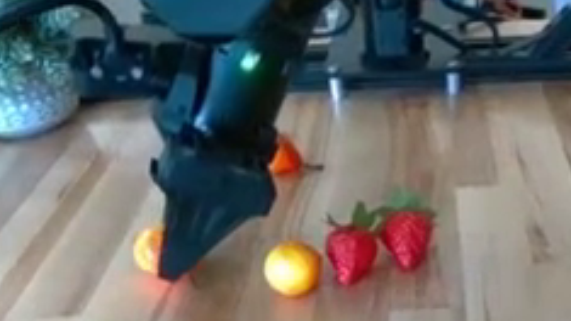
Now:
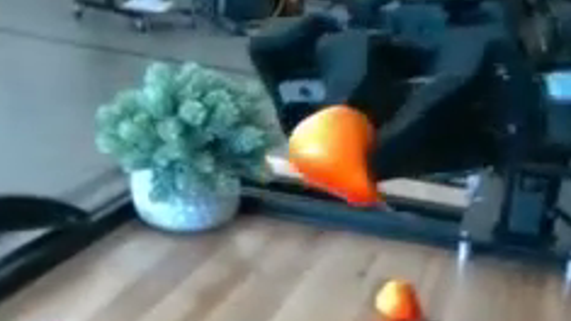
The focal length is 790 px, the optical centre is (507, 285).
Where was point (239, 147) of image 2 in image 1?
[54, 25]
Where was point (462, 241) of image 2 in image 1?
[332, 78]
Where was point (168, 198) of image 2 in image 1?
out of view
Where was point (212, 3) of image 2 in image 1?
out of view
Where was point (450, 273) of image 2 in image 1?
[327, 114]
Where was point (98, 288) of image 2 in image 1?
out of view
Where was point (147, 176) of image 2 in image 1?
out of view
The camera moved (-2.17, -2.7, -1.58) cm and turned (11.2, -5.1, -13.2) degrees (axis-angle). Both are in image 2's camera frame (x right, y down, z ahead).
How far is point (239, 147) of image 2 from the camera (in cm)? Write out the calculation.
Same point in image 1: (54, 25)
Lens distortion: too large to triangulate
Estimated depth ≈ 68.0 cm
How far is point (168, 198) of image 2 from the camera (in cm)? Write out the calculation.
Same point in image 1: out of view, so can't triangulate
Estimated depth ≈ 68.2 cm
